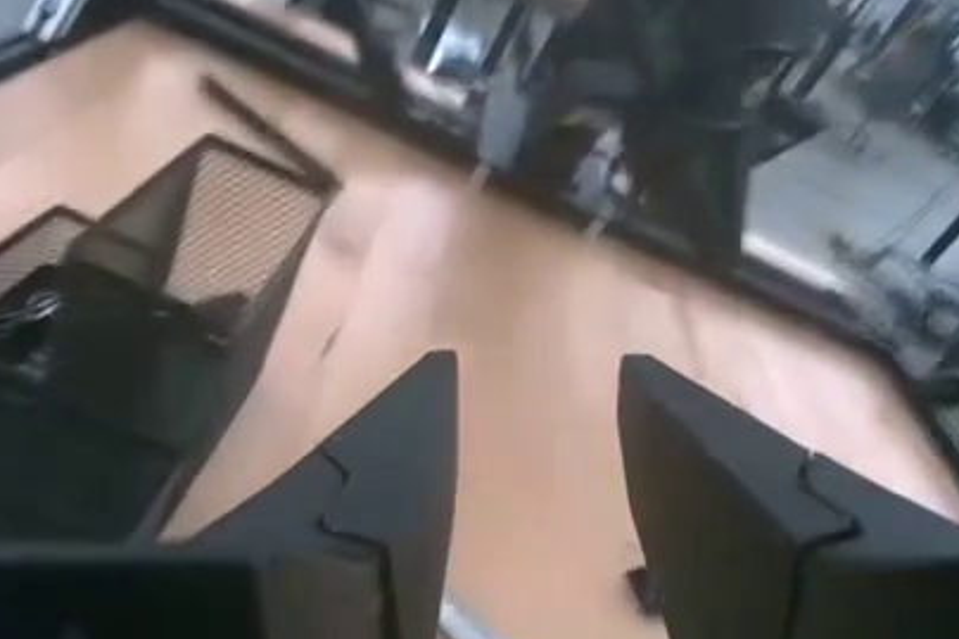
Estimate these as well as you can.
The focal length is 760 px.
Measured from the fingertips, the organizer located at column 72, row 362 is 19.1 centimeters away.
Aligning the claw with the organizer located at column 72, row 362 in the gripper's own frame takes 13.8 centimeters left and 5.6 centimeters down.
